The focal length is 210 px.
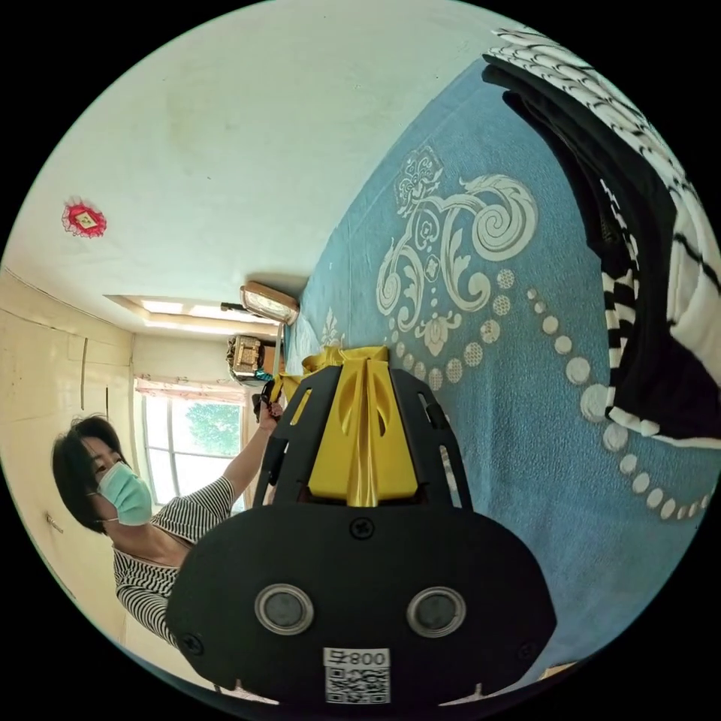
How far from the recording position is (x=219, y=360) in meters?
3.43

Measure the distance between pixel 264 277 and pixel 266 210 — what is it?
0.60 meters

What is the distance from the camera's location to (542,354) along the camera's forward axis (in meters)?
0.13

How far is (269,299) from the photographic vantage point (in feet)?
4.02

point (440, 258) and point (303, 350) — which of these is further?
point (303, 350)

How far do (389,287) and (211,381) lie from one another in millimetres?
4207

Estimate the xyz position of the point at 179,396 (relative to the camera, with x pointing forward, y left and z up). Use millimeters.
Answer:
(3090, 3500, -582)

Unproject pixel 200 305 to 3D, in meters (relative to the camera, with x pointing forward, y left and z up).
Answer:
(1.817, 1.750, 0.645)

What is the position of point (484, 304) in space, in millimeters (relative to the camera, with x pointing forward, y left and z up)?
(184, -120, 60)

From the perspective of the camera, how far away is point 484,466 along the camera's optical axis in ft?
0.54

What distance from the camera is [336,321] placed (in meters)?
0.60

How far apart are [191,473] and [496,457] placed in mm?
5385

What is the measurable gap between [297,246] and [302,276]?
0.927 feet

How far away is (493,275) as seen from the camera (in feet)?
0.56

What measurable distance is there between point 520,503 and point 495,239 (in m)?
0.25

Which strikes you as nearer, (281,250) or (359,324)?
(359,324)

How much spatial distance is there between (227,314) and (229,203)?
2046 millimetres

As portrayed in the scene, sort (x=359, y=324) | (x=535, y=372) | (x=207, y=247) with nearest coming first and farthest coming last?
(x=535, y=372) < (x=359, y=324) < (x=207, y=247)

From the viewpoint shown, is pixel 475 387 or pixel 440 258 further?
pixel 440 258

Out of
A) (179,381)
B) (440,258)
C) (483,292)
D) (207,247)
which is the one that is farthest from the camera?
(179,381)

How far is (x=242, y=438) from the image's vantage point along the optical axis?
3637mm

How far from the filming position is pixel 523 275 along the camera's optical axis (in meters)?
0.14

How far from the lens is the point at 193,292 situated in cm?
132.6
